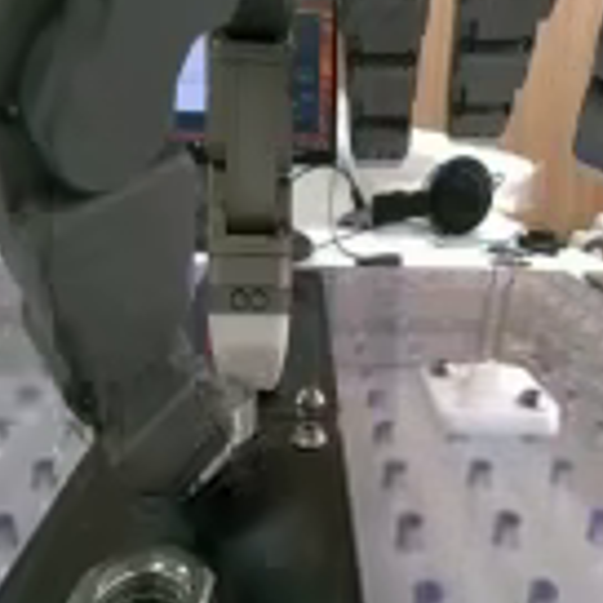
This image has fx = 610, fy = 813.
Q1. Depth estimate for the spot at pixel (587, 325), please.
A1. Approximately 30.3 centimetres.

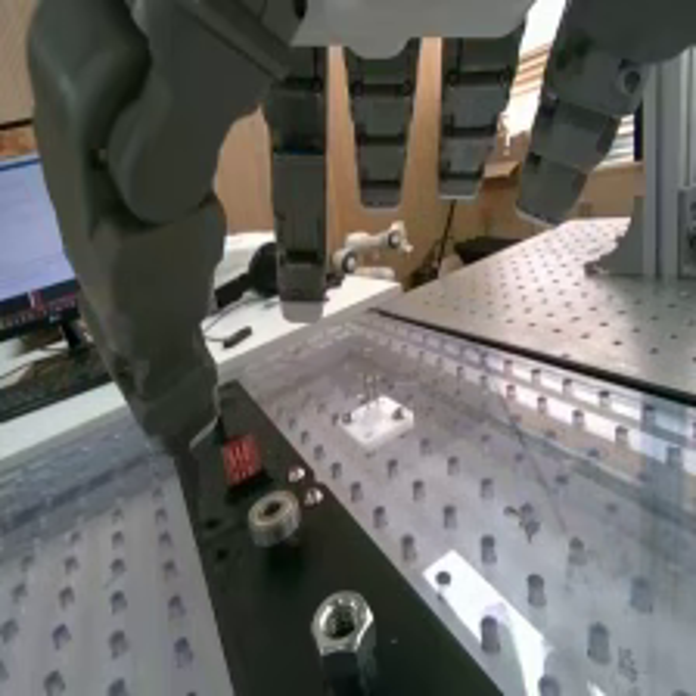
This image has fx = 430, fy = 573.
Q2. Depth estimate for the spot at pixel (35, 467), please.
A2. Approximately 36.2 centimetres.

